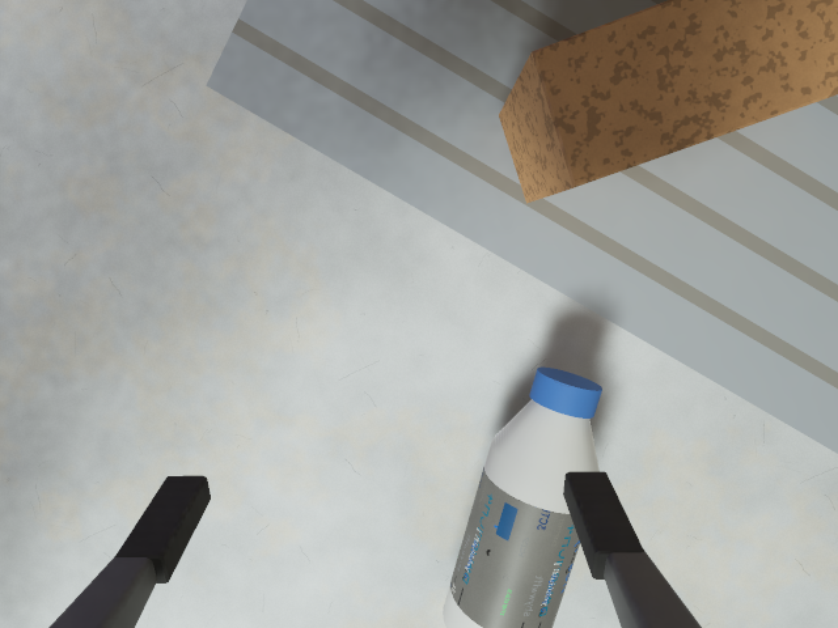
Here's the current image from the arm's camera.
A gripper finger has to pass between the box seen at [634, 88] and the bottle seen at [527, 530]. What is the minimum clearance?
~76 mm
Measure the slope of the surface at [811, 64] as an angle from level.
~0°
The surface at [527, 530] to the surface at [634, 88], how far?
~177 mm
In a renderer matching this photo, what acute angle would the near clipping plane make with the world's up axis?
~81°
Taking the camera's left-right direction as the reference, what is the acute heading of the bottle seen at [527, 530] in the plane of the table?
~76°
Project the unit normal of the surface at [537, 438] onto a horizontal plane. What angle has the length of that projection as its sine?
~42°
